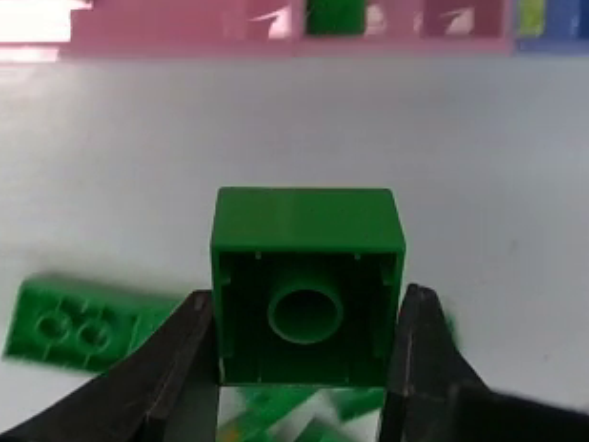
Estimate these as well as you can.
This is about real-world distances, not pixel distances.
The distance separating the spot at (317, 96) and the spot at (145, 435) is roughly 0.25 m.
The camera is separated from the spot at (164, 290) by 0.32 m.
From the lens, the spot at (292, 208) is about 0.13 m away.
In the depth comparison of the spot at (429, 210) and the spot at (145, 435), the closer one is the spot at (145, 435).
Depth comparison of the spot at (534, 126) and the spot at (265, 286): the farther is the spot at (534, 126).
